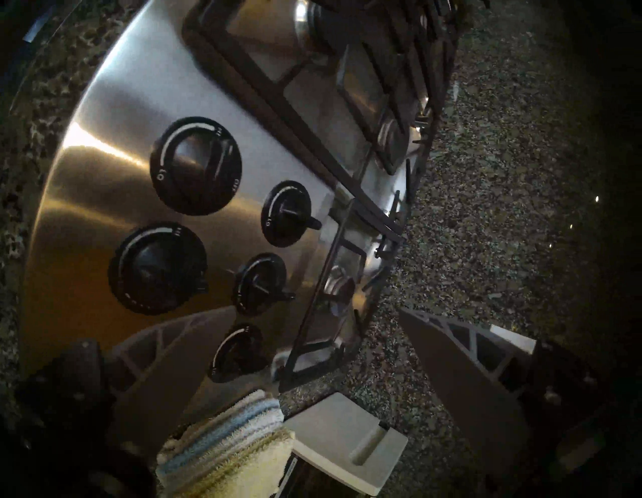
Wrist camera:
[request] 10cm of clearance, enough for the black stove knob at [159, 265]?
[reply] Yes.
